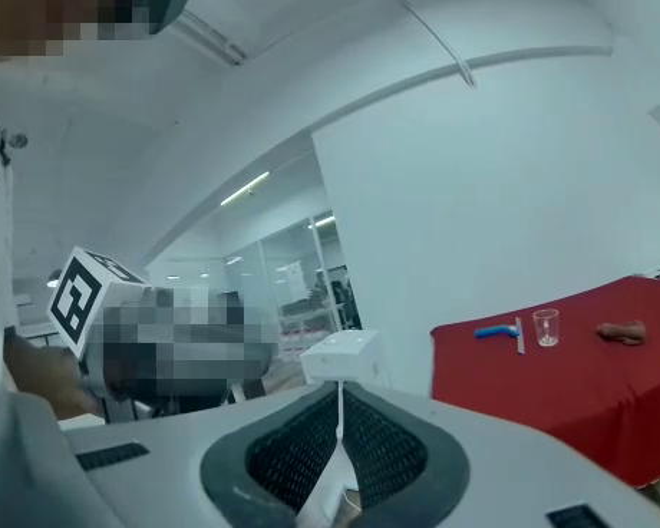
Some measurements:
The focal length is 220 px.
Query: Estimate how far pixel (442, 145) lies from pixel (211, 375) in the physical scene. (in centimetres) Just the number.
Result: 130.0
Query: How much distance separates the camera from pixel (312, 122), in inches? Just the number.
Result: 50.5
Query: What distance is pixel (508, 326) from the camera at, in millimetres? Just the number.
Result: 653
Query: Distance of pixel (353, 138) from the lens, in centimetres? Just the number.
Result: 121.8
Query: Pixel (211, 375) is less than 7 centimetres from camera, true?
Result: No
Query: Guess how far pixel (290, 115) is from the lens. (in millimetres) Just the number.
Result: 1357
